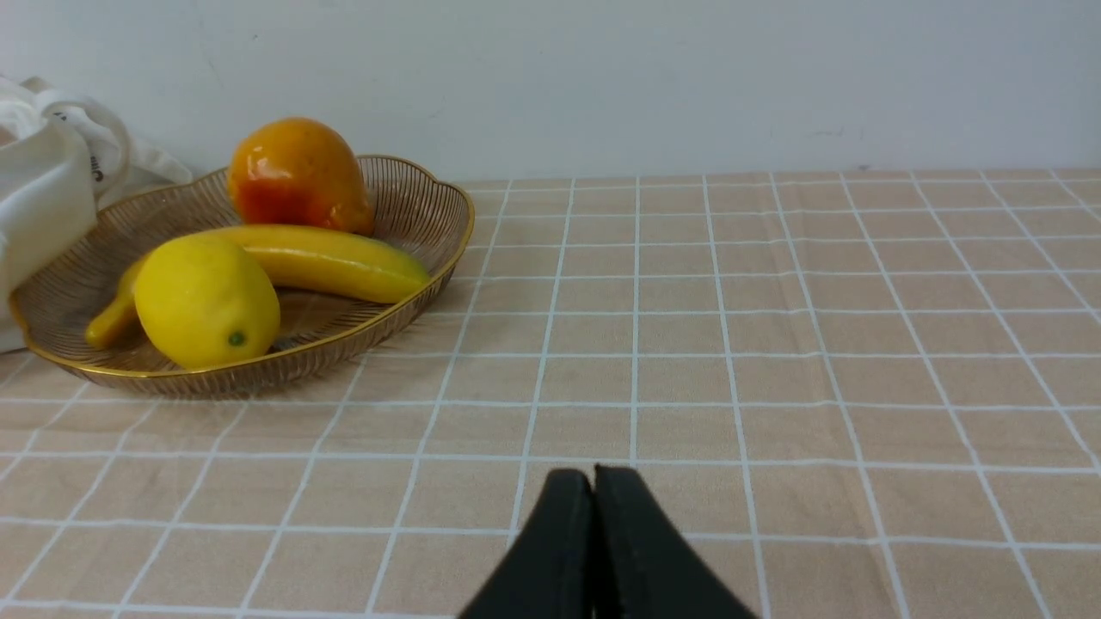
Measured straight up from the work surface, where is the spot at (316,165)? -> 0.061 metres
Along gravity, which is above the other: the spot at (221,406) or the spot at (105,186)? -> The spot at (105,186)
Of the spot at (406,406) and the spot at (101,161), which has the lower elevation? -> The spot at (406,406)
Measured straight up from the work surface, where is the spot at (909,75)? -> 0.070 metres
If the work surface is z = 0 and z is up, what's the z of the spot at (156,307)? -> 0.046 metres
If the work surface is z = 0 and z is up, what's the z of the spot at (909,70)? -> 0.073 metres
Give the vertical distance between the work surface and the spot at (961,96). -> 0.055 metres
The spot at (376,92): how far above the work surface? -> 0.060 metres
